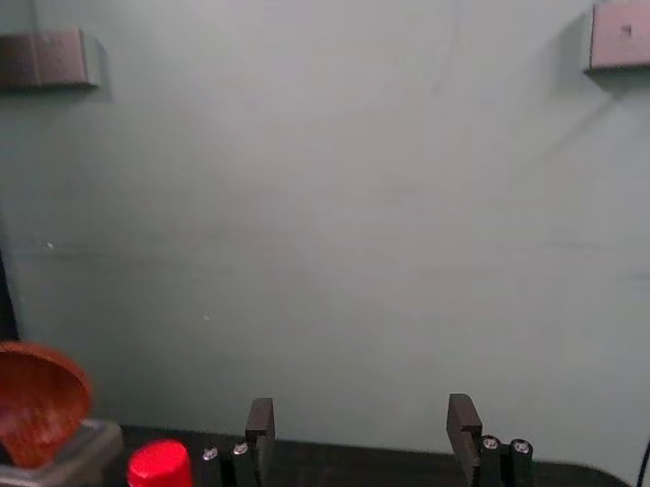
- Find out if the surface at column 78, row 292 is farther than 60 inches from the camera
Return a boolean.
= False
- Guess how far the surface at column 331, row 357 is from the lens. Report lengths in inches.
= 32.4
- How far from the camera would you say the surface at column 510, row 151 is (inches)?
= 27.7
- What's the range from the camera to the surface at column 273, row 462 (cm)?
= 48.7
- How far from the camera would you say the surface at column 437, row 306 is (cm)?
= 77.2
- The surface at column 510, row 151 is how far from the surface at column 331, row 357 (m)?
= 0.486
